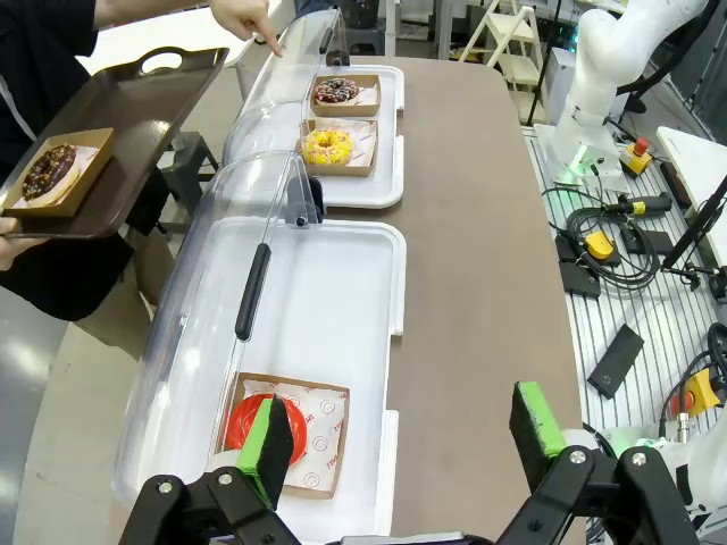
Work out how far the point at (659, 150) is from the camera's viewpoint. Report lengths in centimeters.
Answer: Approx. 217 centimeters
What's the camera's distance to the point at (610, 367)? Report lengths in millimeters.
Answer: Approx. 637 millimeters
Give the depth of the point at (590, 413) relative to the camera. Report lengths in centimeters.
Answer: Approx. 61 centimeters
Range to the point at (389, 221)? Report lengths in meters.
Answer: Approx. 0.65 meters
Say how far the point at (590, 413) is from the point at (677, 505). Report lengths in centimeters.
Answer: Approx. 66 centimeters
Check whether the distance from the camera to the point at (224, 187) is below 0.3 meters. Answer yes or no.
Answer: No
